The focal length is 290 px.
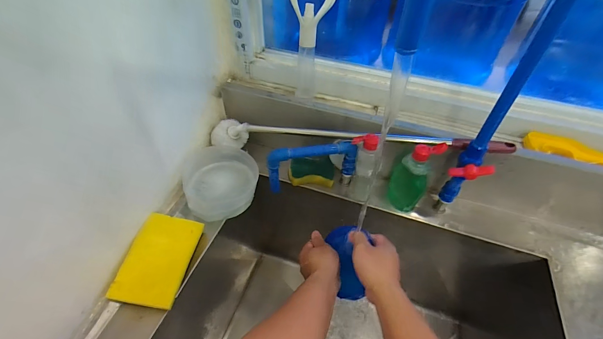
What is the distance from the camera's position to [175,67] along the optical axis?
0.51m

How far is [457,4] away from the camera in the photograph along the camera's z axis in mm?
591

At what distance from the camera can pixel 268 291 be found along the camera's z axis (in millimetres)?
1032

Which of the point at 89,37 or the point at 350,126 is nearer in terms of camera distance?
the point at 89,37

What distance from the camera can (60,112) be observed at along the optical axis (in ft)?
1.07

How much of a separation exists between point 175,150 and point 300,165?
25.9 cm

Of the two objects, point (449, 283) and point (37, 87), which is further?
point (449, 283)

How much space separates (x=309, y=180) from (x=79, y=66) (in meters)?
0.43

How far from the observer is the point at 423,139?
0.53 meters

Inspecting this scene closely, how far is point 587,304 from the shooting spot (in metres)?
0.49

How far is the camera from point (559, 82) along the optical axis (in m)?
0.68

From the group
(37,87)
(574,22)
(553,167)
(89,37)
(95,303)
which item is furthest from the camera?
(574,22)

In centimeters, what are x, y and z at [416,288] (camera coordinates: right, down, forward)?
(40.6, 42.1, 102.7)

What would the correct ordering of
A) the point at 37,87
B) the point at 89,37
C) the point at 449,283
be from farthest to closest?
the point at 449,283
the point at 89,37
the point at 37,87

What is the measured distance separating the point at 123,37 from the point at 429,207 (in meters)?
0.64

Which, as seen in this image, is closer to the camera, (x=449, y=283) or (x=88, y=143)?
(x=88, y=143)

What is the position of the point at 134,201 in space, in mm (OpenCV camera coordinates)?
(-273, 53, 476)

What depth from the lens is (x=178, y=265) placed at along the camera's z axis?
482mm

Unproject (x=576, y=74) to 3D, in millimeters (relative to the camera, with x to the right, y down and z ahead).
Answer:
(623, -216, 659)

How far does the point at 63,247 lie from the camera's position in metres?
0.37

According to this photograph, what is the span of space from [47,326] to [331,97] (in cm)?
60.9

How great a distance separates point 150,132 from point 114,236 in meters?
0.17

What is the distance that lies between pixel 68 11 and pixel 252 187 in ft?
1.25
